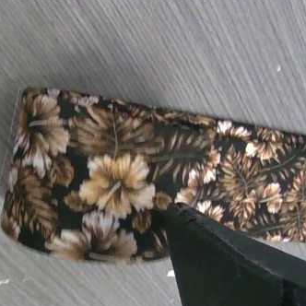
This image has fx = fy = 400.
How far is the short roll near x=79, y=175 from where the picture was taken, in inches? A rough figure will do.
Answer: ~6 in.
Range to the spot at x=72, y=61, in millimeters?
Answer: ~178 mm.
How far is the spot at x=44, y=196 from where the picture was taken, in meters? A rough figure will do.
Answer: ~0.15 m.
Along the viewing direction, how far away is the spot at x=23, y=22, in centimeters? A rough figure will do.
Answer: ~16 cm.
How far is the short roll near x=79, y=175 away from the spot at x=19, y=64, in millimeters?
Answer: ~60 mm.
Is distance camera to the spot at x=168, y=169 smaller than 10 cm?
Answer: No.
